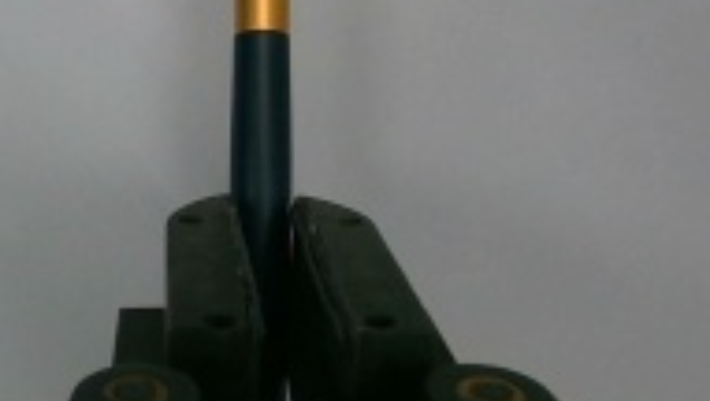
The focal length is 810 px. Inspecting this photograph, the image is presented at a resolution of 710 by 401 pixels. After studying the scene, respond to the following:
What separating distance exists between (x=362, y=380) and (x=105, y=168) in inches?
2.52

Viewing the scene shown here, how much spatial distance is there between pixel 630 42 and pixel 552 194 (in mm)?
27

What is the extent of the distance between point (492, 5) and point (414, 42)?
14 millimetres

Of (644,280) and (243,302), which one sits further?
(644,280)

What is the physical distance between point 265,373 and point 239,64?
35 millimetres

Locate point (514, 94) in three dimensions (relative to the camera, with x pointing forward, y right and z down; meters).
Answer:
(0.133, 0.024, -0.016)

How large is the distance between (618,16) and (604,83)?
0.036 feet

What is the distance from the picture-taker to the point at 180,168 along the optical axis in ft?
0.403

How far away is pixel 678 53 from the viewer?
0.137m

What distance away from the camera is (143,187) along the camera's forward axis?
0.398ft

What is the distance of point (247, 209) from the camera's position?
91 millimetres

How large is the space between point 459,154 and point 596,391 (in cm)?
4.1

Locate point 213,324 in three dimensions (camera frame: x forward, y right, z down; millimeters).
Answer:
(74, -13, 12)

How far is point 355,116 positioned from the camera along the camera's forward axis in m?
0.128

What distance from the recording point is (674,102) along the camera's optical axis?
137 millimetres

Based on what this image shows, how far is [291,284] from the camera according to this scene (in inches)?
3.62

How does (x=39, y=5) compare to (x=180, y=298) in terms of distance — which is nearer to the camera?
(x=180, y=298)

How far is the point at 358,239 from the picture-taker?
3.58 inches

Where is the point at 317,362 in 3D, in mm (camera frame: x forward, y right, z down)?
(82, -4, 16)

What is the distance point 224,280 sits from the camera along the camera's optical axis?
0.080m
